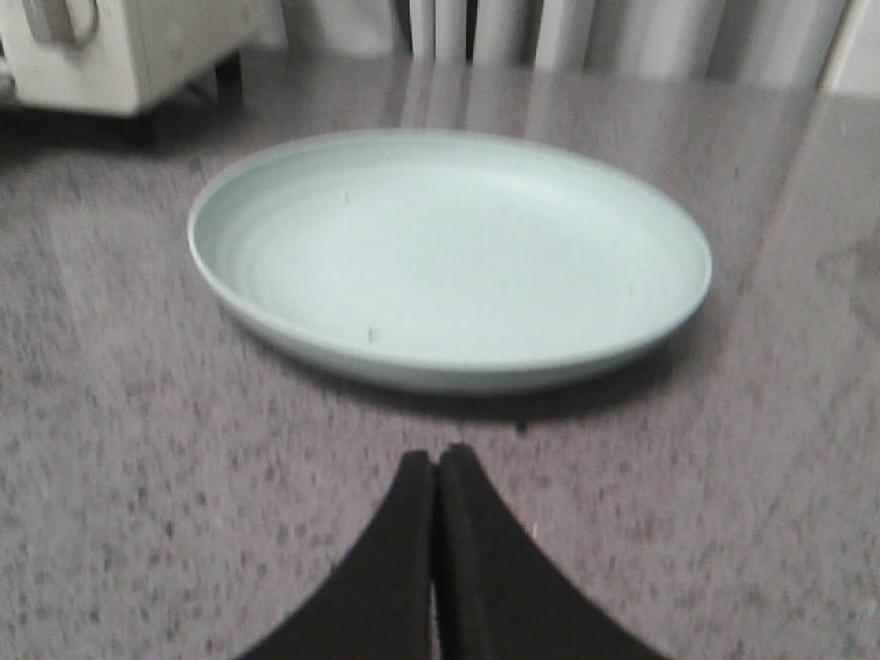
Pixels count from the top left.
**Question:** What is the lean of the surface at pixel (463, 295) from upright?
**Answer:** 89 deg

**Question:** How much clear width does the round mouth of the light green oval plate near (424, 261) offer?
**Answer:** 19.2 cm

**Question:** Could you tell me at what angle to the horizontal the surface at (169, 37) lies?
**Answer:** 90 deg

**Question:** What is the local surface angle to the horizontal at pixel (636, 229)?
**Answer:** 46 deg

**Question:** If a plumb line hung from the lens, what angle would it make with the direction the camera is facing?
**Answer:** 55 deg

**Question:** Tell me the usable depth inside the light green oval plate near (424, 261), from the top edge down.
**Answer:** 2.3 cm

